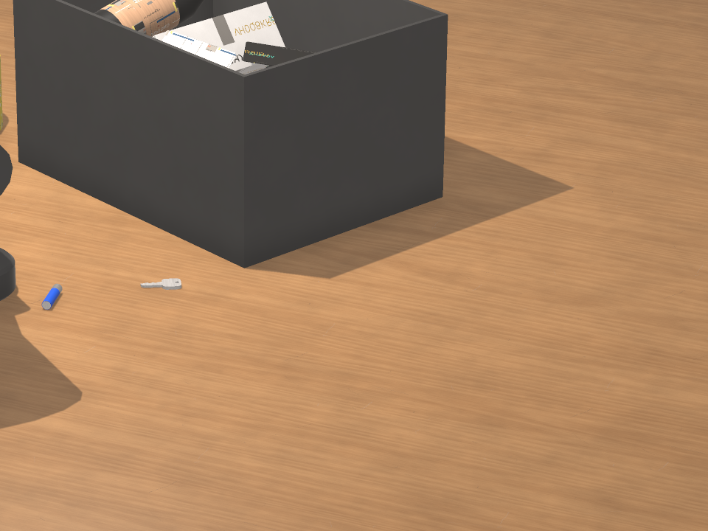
real distance the card at x=271, y=54 to the battery at x=51, y=296: 1.4 feet.
the key at x=164, y=284 camera depth: 10.6 feet.
Euclidean the spot at x=43, y=71–the key at x=164, y=284: 1.2 feet.
the battery at x=51, y=296 depth (from camera): 10.4 feet.
estimated depth of the spot at x=346, y=186: 11.0 feet.
direct distance the spot at x=617, y=427–the spot at x=346, y=186: 1.8 feet.
